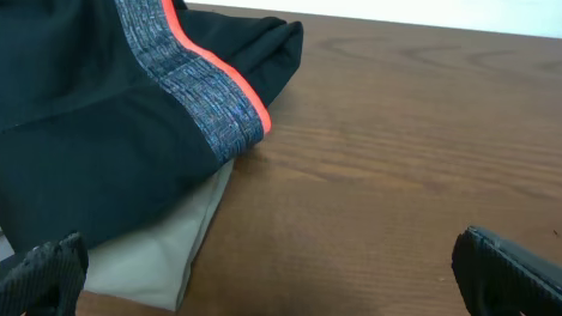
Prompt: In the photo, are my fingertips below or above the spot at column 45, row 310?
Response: above

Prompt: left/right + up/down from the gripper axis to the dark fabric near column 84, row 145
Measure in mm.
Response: left 93 and down 28

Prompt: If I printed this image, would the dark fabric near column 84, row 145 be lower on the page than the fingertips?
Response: no

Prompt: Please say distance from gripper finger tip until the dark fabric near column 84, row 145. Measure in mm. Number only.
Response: 135

